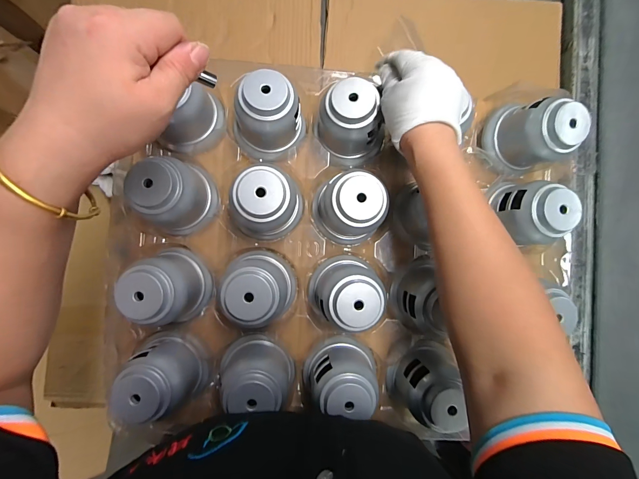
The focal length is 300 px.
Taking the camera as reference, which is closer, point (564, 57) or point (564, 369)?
point (564, 369)

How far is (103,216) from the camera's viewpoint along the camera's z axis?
469mm

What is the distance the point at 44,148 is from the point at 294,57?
0.439 meters

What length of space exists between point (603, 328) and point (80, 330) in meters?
0.860

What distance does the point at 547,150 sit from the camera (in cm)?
35.0

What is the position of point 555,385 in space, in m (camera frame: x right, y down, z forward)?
(0.155, 0.096, 0.199)

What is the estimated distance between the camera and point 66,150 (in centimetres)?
16.8

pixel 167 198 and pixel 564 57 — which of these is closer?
pixel 167 198

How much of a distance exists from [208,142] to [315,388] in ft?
1.065

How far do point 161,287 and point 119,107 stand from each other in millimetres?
190

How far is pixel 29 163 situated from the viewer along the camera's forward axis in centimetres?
16.3

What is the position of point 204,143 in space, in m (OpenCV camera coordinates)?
(-0.147, -0.124, 0.389)

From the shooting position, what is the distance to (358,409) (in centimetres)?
31.1

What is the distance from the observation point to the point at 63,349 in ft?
1.554

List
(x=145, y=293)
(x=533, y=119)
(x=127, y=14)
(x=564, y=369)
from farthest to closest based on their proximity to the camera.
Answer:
1. (x=533, y=119)
2. (x=145, y=293)
3. (x=564, y=369)
4. (x=127, y=14)

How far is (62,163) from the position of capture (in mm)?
169

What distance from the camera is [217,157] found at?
1.294 feet

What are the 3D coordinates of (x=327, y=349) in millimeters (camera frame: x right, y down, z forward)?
(10, 136, 374)

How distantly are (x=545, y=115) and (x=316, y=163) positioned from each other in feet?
0.873

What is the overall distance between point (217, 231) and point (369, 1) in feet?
1.531

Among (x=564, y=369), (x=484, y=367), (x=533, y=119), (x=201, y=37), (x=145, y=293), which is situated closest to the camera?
(x=564, y=369)

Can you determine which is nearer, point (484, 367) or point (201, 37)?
point (484, 367)

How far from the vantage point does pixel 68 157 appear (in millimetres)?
169
